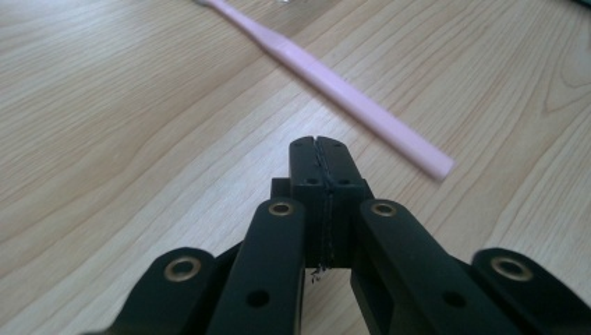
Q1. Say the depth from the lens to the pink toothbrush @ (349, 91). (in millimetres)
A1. 160 millimetres, roughly.

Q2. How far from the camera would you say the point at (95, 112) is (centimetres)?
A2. Around 13.9 centimetres.

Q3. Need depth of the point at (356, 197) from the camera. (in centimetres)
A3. I'd say 8.2 centimetres.

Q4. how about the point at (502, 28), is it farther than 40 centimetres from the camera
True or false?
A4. false

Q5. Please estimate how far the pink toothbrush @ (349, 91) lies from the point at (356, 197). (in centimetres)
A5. About 9.2 centimetres, straight-line.

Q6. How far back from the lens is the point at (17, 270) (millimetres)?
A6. 112 millimetres from the camera.

